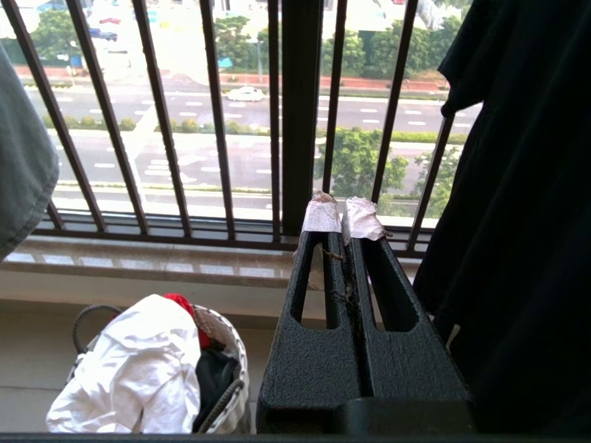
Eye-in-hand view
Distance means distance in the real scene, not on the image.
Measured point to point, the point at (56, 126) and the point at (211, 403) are eight hundred seventy-seven millimetres apart.
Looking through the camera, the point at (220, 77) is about nine hundred ninety-nine millimetres away.
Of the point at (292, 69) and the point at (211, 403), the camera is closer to the point at (211, 403).
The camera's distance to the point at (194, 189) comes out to one thousand two hundred sixty-four millimetres.
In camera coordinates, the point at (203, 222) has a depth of one thousand three hundred thirty-eight millimetres.
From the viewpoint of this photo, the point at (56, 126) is one thousand one hundred twenty-two millimetres away.
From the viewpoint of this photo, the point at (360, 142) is one thousand seventy millimetres away.
